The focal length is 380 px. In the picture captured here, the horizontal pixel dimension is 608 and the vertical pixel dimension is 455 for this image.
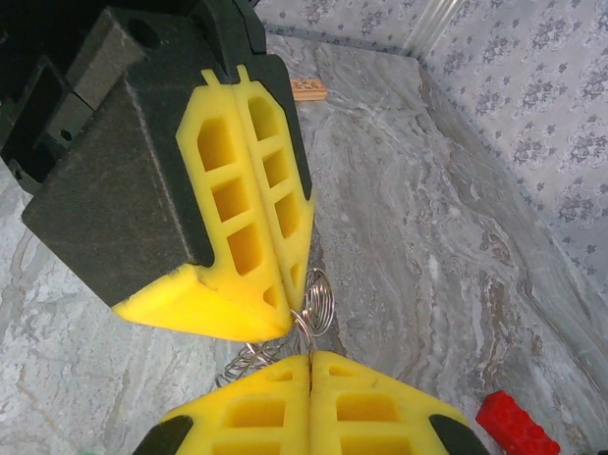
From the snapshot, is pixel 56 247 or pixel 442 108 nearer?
pixel 56 247

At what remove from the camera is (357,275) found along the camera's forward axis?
38.0cm

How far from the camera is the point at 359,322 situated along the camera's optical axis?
349 millimetres

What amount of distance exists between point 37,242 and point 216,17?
28.3 centimetres

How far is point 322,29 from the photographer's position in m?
0.685

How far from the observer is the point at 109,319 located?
27.5 centimetres

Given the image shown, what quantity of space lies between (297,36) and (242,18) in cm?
65.8

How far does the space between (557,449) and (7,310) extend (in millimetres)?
434

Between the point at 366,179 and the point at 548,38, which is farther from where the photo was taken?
the point at 548,38

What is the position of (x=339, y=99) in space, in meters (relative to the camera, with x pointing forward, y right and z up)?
(0.562, 0.052, 0.188)

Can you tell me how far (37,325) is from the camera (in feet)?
0.844

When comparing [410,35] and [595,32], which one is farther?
[410,35]

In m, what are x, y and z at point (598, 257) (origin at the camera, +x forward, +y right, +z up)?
(0.530, 0.413, -0.042)

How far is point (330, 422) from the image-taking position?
6.2 cm

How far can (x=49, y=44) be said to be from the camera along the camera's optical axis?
7.2cm

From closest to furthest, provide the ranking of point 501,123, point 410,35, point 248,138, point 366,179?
point 248,138, point 366,179, point 501,123, point 410,35

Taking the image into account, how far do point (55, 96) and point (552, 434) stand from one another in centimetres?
45.0

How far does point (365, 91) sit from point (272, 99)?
0.549 m

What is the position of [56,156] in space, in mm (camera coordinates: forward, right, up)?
(99, -64, 18)

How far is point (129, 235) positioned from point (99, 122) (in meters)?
0.022

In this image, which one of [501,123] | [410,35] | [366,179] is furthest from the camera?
[410,35]

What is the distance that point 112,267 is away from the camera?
8.3 cm

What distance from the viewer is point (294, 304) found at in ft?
0.324
